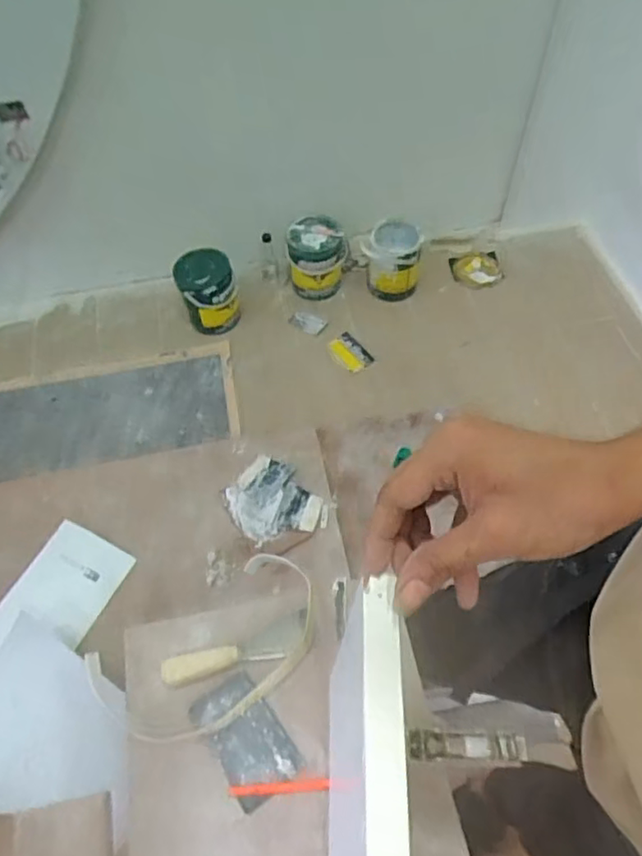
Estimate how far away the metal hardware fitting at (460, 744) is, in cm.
32.5
